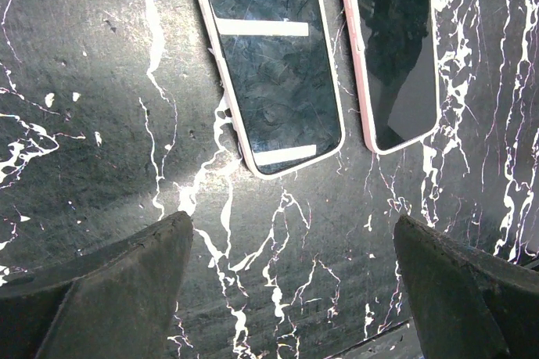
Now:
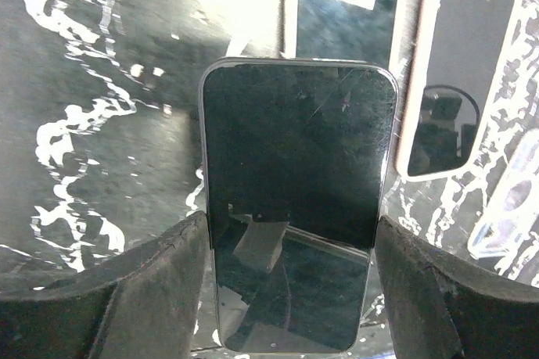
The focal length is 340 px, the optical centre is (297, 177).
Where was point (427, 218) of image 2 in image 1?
[415, 193]
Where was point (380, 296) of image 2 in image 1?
[397, 293]
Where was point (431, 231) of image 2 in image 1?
[424, 206]
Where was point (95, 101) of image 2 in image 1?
[12, 146]
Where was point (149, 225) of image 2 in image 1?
hidden
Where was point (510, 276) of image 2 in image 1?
[517, 235]
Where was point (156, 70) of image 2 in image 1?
[75, 96]
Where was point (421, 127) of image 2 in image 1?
[376, 95]
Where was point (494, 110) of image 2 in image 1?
[443, 64]
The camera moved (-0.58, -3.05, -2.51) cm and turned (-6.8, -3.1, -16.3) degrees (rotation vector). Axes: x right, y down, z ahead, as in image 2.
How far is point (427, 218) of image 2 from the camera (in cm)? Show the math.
Same point in image 1: (415, 193)
Lens distortion: small
Without the rotation = (415, 193) rotated by (6.8, 3.1, 16.3) degrees = (432, 189)
Disparity in y = 189 - 218 = -29 px
Pixels from centre = 189 - 177 = 12 px
Depth = (focal length * move down - pixels from centre * move ahead) / disparity = (340 * (-3.05) - 12 * (-2.51)) / (-29) = (-1037 - (-30.12)) / (-29) = -1006.88 / (-29) = 34.7 cm
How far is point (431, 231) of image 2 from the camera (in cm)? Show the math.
Same point in image 1: (424, 206)
Lens distortion: small
Without the rotation = (424, 206) rotated by (6.8, 3.1, 16.3) degrees = (436, 204)
Disparity in y = 204 - 231 = -27 px
Pixels from centre = 204 - 177 = 27 px
Depth = (focal length * move down - pixels from centre * move ahead) / disparity = (340 * (-3.05) - 27 * (-2.51)) / (-27) = (-1037 - (-67.77)) / (-27) = -969.23 / (-27) = 35.9 cm
